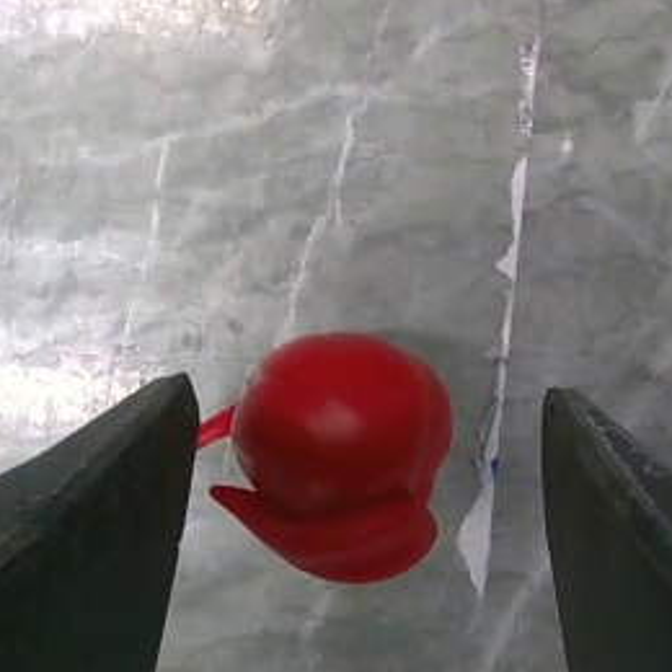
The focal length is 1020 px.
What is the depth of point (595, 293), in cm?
19.6
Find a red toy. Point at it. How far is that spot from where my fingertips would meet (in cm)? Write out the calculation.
Where the fingertips would meet: pixel (364, 408), depth ≈ 14.9 cm
Red toy: pixel (342, 422), depth ≈ 14.8 cm
Forward = object depth - fingertip depth = 14.8 - 14.9 = -0.1 cm
Right of the fingertips ≈ -0.3 cm
Down from the fingertips ≈ 0.2 cm
Total distance = √(forward² + right² + down²) = √((-0.1)² + (-0.3)² + 0.2²) = 0.4 cm
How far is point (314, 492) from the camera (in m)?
0.150
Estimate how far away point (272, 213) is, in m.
0.189
